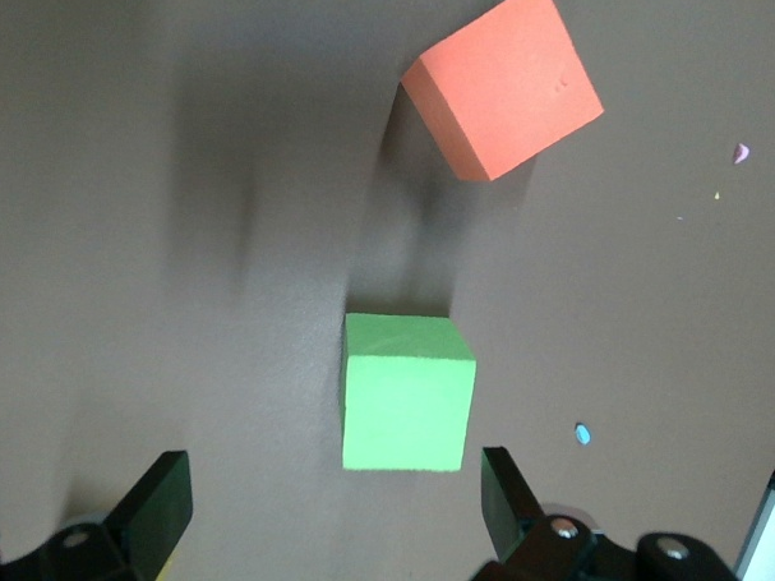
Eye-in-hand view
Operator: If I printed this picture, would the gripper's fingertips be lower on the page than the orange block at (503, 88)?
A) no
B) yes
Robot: B) yes
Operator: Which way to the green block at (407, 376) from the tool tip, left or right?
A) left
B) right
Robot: B) right
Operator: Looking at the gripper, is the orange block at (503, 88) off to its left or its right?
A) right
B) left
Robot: A) right
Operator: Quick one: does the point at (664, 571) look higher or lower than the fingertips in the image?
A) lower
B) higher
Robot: A) lower
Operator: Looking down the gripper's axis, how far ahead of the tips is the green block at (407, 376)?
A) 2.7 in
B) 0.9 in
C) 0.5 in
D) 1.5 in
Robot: A) 2.7 in
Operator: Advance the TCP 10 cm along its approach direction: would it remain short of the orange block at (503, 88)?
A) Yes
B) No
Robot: B) No
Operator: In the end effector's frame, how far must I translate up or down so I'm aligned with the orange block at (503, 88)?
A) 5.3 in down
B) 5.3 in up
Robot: B) 5.3 in up
